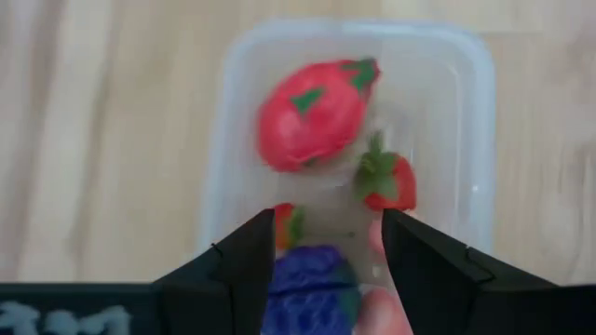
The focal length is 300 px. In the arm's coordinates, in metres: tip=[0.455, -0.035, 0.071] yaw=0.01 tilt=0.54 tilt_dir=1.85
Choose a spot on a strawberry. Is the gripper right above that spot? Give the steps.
Strawberry: at (386, 181)
Going straight down, the gripper lands at: (335, 219)
Error right in the image ~ 0.026 m
Error up in the image ~ 0.018 m
Image right, in the arm's axes = (cos(yaw), sin(yaw)) = (cos(0.01), sin(0.01)) = (1.000, 0.010)
Image up, in the arm's axes = (-sin(yaw), cos(yaw)) = (-0.010, 1.000)
Move = error right * image right + error up * image up = 0.026 * (1.000, 0.010) + 0.018 * (-0.010, 1.000) = (0.026, 0.018) m
New position = tip + move = (0.455, -0.035) + (0.026, 0.018) = (0.481, -0.017) m
Distance to move = sqrt(0.026**2 + 0.018**2) = 0.032 m
Lined up (within 0.02 m)? 0.032 >= 0.02, so no
